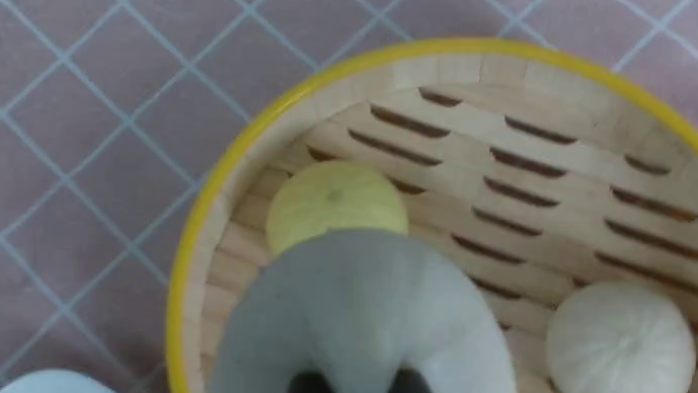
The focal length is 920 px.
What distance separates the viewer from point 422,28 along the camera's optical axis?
1.421 feet

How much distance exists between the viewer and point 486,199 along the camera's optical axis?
380mm

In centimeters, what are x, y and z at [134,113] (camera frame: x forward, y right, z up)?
(43.6, -10.3, 3.9)

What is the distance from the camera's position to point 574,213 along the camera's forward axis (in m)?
0.375

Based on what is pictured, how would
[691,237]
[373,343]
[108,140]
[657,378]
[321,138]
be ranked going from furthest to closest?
[108,140]
[321,138]
[691,237]
[657,378]
[373,343]

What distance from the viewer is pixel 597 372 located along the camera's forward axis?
341 mm

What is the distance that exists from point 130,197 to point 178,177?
0.080ft

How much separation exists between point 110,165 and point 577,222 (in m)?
0.213

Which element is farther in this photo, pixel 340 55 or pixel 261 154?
pixel 340 55

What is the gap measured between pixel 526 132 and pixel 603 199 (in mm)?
42

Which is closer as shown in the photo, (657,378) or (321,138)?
(657,378)

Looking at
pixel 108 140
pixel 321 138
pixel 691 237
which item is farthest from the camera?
pixel 108 140

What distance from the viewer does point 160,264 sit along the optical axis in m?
0.413

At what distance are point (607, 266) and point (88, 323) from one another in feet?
0.736

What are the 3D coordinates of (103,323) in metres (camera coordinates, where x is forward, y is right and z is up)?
(0.407, -0.110, -0.057)

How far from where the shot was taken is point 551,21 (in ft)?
1.404

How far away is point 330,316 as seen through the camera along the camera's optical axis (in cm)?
11.4

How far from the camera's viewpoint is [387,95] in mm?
395

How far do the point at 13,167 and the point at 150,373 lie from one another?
4.82 inches

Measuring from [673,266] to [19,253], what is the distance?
0.284m

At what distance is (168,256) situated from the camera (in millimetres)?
413

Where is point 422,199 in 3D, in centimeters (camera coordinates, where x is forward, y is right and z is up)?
(38.2, 3.1, -0.1)

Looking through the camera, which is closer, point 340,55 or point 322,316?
point 322,316
